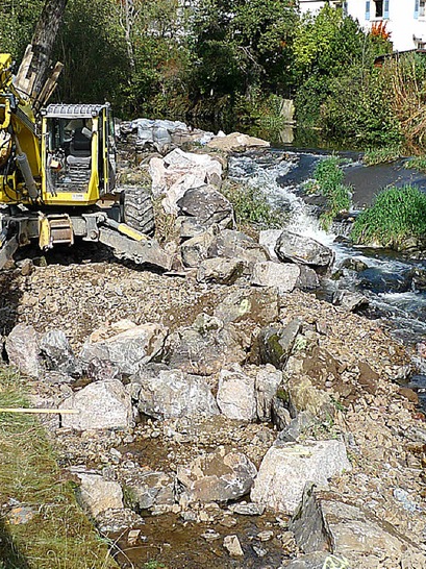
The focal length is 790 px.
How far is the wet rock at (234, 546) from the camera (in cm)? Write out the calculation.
Opposite edges: (227, 535), (237, 557)
Real span ≈ 20.2 cm
Span in the image = √((237 - 227)² + (557 - 535)²) = 24 px
Distance from the camera = focal length · real span / span in the image = 790 · 20.2 / 24 = 664.9 cm
